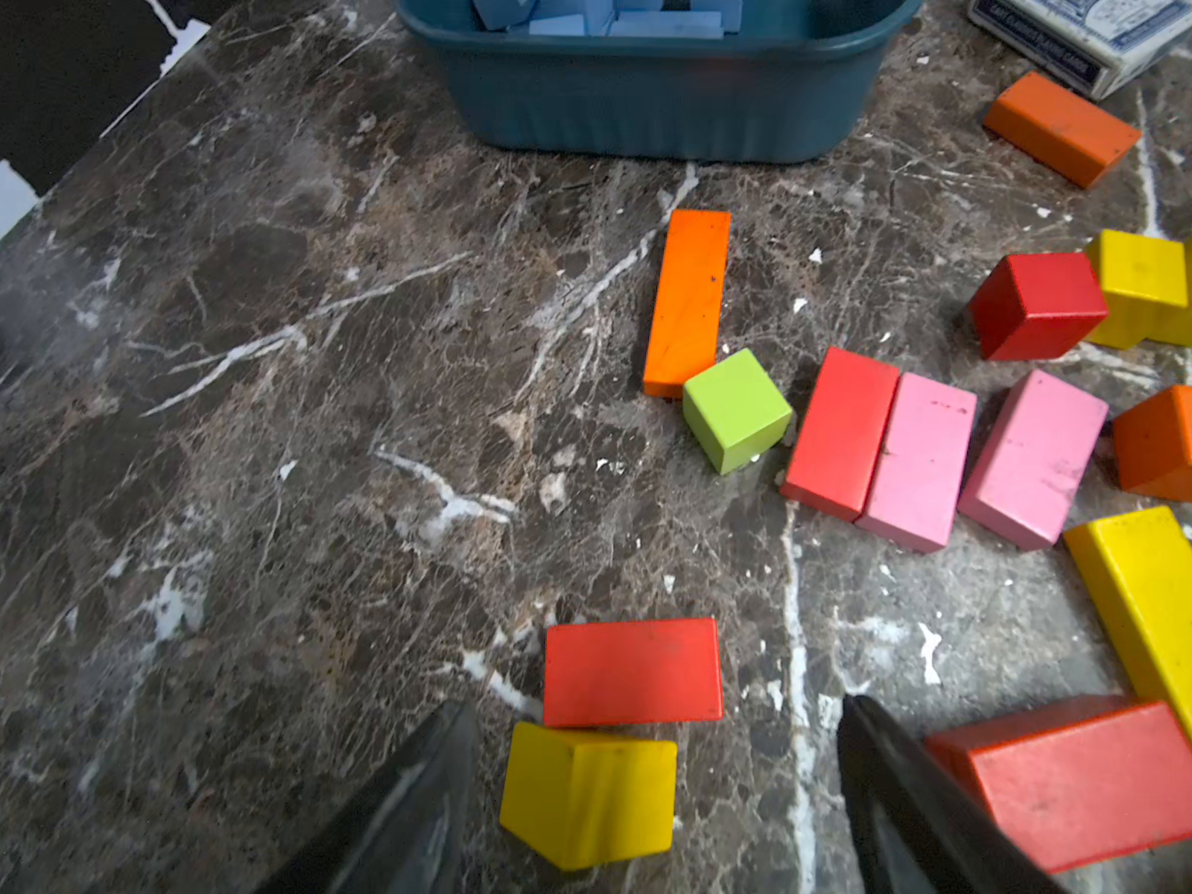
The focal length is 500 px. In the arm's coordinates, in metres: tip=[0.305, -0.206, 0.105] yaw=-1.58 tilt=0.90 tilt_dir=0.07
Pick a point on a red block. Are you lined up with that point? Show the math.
Red block: at (631, 674)
Where the gripper would land if lowered straight down: (672, 701)
Error right in the image ≈ -0.013 m
Error up in the image ≈ 0.008 m
Image right, in the arm's axes = (cos(yaw), sin(yaw)) = (cos(-1.58), sin(-1.58)) = (-0.009, -1.000)
Image up, in the arm's axes = (-sin(yaw), cos(yaw)) = (1.000, -0.009)
Move = error right × image right + error up × image up = -0.013 × (-0.009, -1.000) + 0.008 × (1.000, -0.009) = (0.008, 0.013) m
Target = tip + move = (0.305, -0.206) + (0.008, 0.013) = (0.313, -0.193) m
Length of the move = √(0.008² + 0.013²) = 0.015 m
Lined up (within 0.02 m)? 0.015 < 0.02, so yes
